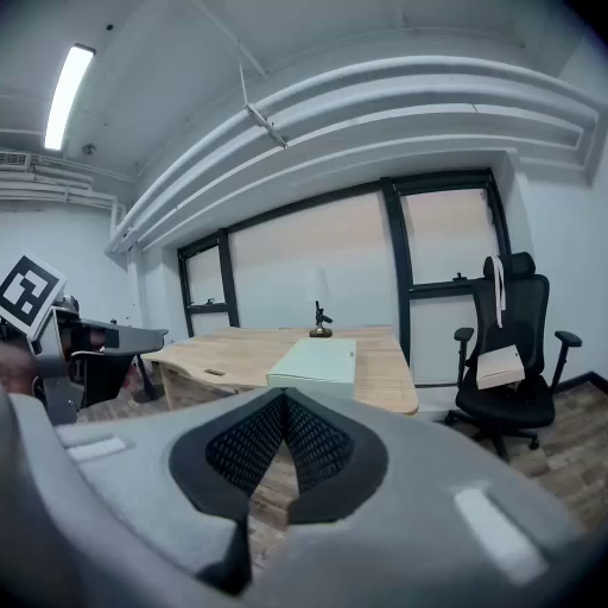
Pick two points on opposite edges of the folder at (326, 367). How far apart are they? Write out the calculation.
Actual size ≈ 23.6 cm
Edge pixels: (276, 364), (356, 369)
Size in the image = √((356 - 276)² + (369 - 364)²) = 80 px
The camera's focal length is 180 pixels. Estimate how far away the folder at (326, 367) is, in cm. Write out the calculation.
Depth = focal length · actual size / size in the image = 180 · 23.6 / 80 = 53.1 cm
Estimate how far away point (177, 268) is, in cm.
220.7
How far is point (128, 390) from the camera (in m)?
1.662
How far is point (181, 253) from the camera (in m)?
2.196
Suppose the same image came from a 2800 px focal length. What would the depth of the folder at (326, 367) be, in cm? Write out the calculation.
Depth = focal length · actual size / size in the image = 2800 · 23.6 / 80 = 826.0 cm
